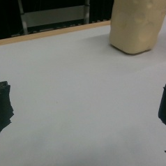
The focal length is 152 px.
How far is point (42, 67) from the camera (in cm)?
29.2
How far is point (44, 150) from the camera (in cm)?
16.1
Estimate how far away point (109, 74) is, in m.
0.269
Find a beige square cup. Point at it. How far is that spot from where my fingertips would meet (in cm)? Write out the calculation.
Where the fingertips would meet: pixel (83, 92), depth ≈ 11.4 cm
Beige square cup: pixel (137, 25), depth ≈ 27.8 cm
Ahead = object depth − fingertip depth = 27.8 − 11.4 = 16.4 cm
Right of the fingertips ≈ 11.3 cm
Down from the fingertips ≈ -11.3 cm
Total distance = √(ahead² + right² + down²) = √(16.4² + 11.3² + (-11.3)²) = 22.9 cm
